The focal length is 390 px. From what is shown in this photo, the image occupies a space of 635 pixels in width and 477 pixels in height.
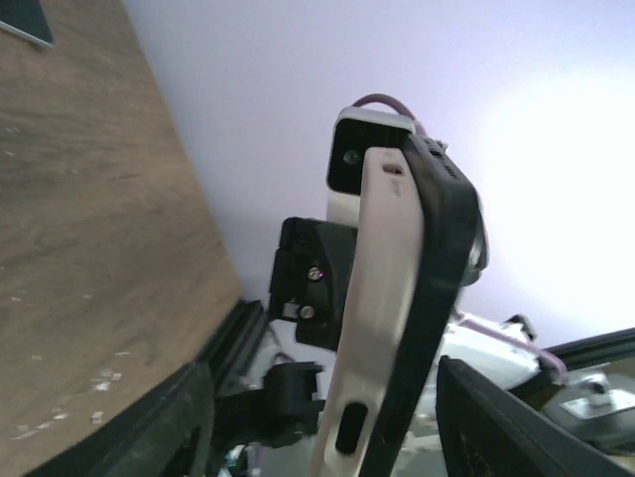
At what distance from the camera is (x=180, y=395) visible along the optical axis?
0.241 feet

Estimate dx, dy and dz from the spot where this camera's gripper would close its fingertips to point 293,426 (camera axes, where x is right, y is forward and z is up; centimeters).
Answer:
(-3.3, 35.0, -17.8)

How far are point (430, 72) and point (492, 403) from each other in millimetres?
702

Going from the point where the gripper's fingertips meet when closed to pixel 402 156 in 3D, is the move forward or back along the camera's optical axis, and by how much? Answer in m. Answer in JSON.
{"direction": "forward", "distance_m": 0.020}

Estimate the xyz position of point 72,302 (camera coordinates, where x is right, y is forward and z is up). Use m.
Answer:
(-0.231, 0.358, -0.056)

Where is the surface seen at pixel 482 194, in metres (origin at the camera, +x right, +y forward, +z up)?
(0.297, 0.713, 0.088)

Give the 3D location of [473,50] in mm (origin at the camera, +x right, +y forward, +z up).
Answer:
(259, 655, 326)

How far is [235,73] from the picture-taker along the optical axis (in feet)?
2.287

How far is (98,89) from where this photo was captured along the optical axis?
49.6cm

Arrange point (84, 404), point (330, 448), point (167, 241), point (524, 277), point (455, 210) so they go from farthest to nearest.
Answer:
point (524, 277) > point (167, 241) > point (84, 404) > point (330, 448) > point (455, 210)

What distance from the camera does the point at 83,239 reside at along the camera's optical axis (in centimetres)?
39.5

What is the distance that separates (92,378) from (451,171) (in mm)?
382

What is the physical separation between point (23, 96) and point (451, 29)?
2.035ft

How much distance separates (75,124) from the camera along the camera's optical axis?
43.7 cm

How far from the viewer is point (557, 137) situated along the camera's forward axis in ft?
2.217

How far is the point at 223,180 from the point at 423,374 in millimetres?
705

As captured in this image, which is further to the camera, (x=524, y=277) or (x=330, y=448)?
(x=524, y=277)

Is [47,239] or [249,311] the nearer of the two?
[47,239]

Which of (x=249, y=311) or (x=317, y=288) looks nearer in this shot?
(x=317, y=288)

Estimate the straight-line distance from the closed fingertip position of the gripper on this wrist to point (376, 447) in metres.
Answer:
0.023

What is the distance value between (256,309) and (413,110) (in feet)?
1.540

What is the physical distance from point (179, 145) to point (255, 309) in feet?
1.087

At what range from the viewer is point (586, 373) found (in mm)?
762

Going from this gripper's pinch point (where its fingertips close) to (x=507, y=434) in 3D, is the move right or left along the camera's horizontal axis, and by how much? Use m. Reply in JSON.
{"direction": "right", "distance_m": 0.028}

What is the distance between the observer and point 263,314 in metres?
0.781

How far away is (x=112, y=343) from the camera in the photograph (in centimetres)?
38.9

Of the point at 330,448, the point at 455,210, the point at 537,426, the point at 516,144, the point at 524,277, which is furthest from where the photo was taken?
the point at 524,277
